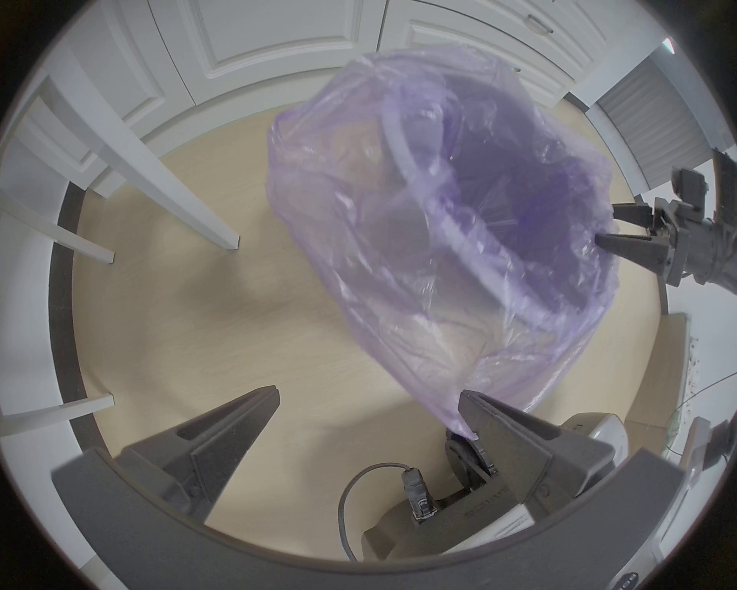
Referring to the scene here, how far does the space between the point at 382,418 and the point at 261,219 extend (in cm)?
38.8

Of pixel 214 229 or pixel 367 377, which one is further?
pixel 367 377

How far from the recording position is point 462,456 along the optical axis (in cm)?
22.1

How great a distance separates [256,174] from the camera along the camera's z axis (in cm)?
31.5

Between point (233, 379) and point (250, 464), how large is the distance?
162mm

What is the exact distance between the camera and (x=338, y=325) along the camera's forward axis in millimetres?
300

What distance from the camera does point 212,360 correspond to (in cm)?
26.4

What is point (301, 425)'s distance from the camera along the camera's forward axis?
0.273 m

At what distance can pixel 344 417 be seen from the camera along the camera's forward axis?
284 mm

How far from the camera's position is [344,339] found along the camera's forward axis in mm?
298

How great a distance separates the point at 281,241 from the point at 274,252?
0.022 metres

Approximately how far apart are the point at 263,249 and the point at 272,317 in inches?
4.46

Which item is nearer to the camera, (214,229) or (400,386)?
(214,229)

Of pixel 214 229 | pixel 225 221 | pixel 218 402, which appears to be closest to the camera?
pixel 214 229

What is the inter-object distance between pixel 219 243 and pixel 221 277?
57 mm

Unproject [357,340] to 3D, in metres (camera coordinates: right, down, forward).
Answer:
(-0.017, 0.067, 0.299)

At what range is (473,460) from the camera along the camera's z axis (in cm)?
19.9

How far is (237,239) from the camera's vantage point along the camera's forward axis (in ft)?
0.945

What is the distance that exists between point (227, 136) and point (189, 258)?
300 mm

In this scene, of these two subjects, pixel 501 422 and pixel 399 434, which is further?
pixel 399 434

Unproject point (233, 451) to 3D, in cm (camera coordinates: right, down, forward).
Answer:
(-5.0, 5.8, 5.3)

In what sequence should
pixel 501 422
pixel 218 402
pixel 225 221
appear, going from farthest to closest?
pixel 225 221 → pixel 218 402 → pixel 501 422

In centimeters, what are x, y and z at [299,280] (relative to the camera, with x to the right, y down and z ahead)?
(-10.7, -2.4, 30.0)
